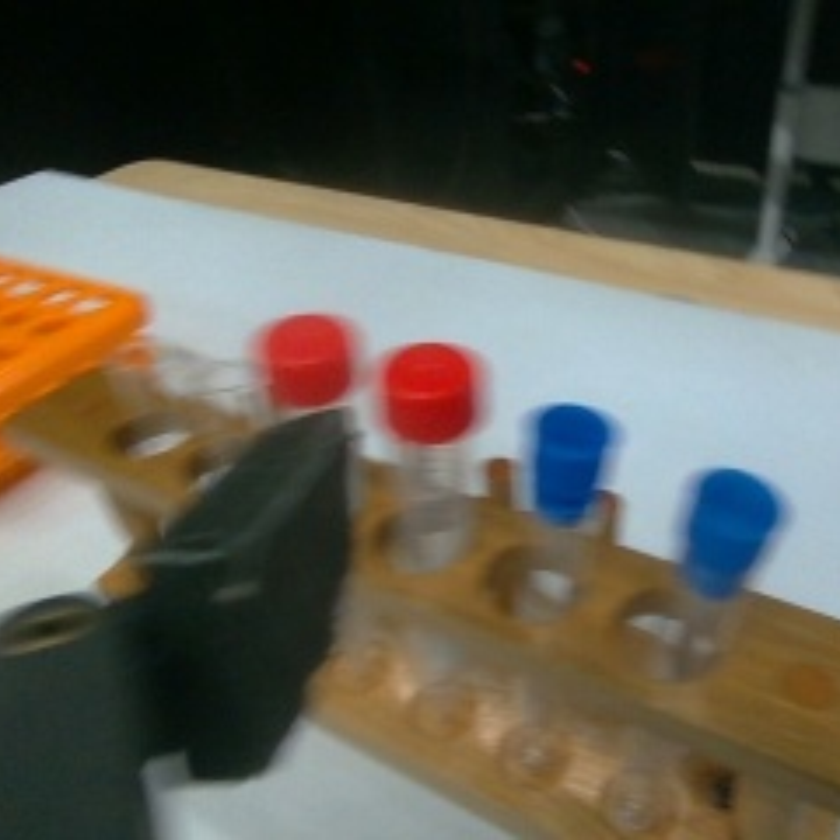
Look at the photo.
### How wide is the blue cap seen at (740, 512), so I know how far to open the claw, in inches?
0.5 inches

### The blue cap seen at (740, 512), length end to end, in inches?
0.9 inches

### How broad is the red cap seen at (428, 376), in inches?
0.6 inches

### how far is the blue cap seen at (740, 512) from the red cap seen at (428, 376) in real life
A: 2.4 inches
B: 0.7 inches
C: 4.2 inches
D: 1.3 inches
A

